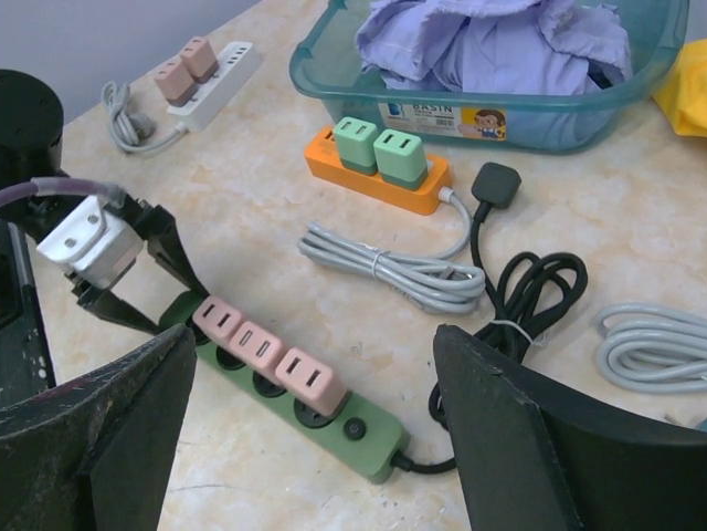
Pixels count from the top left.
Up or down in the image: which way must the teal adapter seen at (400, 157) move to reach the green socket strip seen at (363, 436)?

down

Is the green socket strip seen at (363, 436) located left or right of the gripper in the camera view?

right

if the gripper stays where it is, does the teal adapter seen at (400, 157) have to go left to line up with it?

yes

